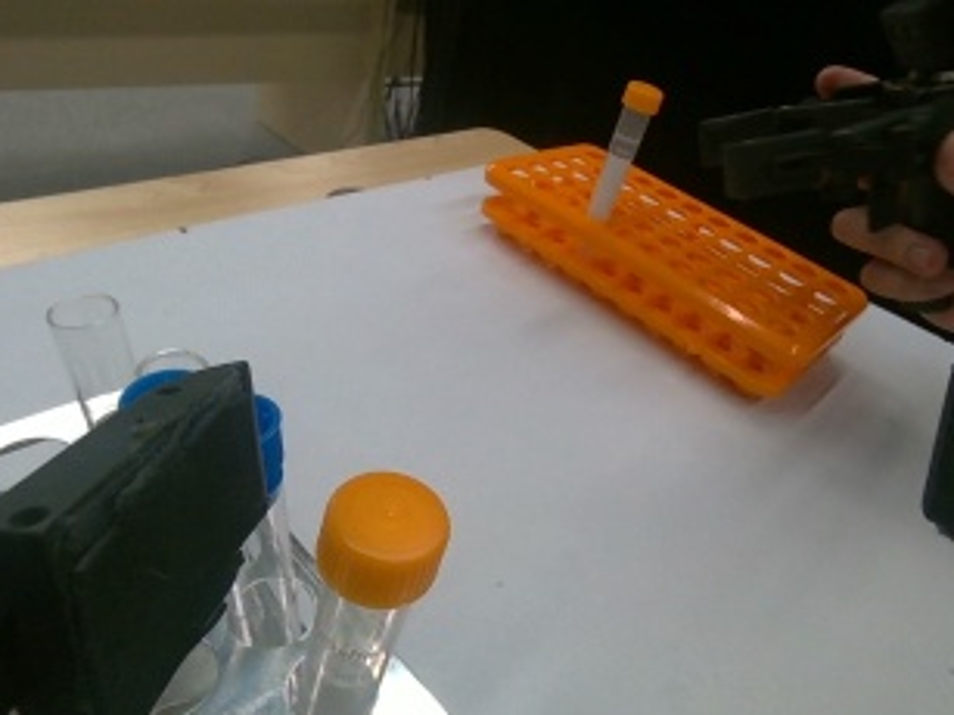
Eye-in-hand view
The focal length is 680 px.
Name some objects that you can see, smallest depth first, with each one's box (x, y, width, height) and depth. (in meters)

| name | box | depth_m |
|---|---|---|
| clear glass test tube | [47, 295, 87, 134] | 0.155 |
| orange-capped tube | [587, 81, 75, 140] | 0.374 |
| orange plastic tube rack | [482, 143, 385, 255] | 0.386 |

